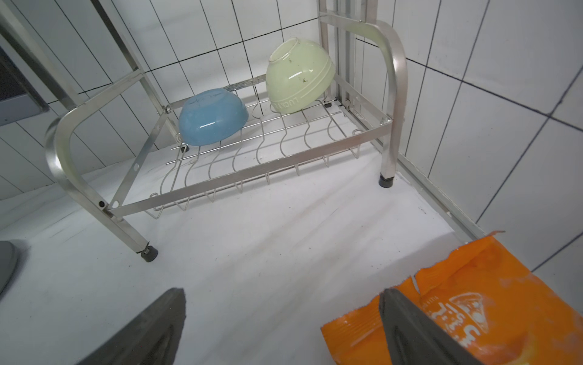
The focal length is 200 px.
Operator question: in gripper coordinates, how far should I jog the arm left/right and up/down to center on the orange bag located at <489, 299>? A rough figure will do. 14 centimeters to the right, then 4 centimeters down
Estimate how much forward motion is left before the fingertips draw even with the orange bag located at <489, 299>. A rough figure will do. About 3 centimeters
